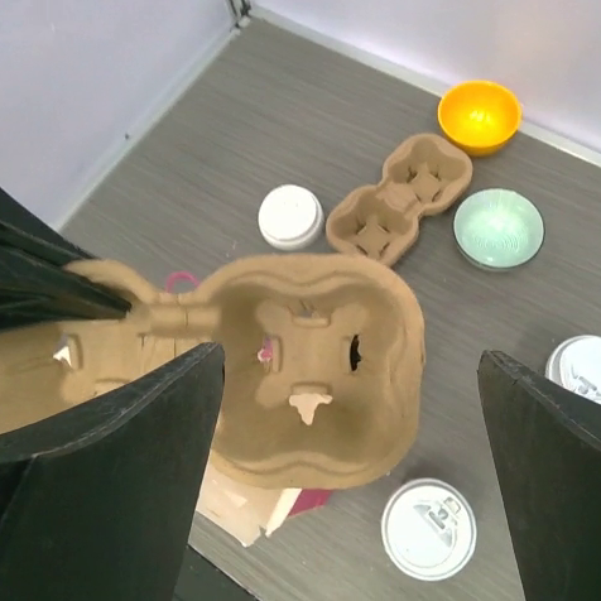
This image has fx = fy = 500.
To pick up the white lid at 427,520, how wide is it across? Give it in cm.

I'd put it at 8.7 cm.

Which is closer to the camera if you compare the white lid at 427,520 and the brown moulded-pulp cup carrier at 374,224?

It's the white lid.

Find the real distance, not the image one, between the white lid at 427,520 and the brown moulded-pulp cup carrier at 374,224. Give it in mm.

About 376 mm.

